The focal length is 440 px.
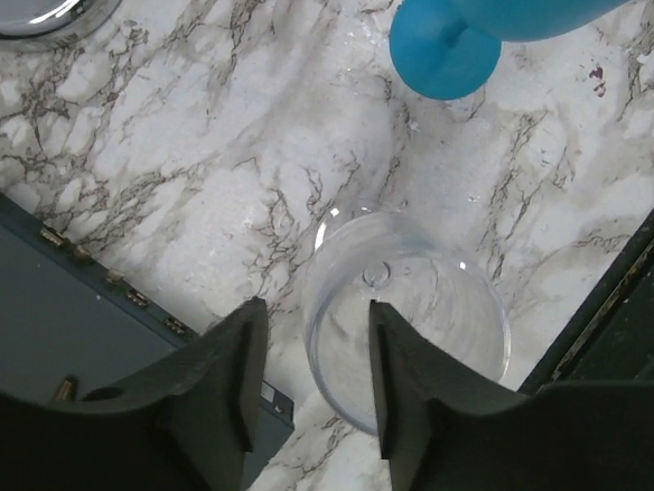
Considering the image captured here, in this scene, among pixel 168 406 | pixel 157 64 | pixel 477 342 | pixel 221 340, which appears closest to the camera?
pixel 168 406

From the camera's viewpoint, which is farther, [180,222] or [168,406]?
[180,222]

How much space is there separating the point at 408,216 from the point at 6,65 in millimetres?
276

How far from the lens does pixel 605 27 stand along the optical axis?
11.61 inches

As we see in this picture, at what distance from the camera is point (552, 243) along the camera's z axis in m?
0.308

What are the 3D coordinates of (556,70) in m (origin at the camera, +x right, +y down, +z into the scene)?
(0.156, -0.120, 0.296)

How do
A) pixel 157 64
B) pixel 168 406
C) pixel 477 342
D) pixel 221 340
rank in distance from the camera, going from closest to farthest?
pixel 168 406, pixel 221 340, pixel 157 64, pixel 477 342

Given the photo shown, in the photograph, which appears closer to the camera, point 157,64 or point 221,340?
point 221,340

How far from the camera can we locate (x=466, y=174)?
30.1 cm

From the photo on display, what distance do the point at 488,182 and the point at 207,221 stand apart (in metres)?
0.194

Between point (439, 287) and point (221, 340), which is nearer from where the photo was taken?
point (221, 340)

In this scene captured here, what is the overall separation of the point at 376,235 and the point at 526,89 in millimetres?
143

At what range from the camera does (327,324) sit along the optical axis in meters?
0.302

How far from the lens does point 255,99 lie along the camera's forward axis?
0.954 feet

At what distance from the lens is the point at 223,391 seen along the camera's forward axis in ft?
0.285

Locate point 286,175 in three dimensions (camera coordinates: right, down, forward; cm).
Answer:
(-2.7, -4.7, 29.6)

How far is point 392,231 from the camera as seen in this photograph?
0.299m

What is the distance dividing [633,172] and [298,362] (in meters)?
0.273

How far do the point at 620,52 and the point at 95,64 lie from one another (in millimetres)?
351

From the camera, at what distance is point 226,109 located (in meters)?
0.291

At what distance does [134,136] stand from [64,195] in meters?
0.061

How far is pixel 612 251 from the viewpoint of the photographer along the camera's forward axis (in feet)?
1.016

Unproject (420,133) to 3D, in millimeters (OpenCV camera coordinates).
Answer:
(63, -75, 297)
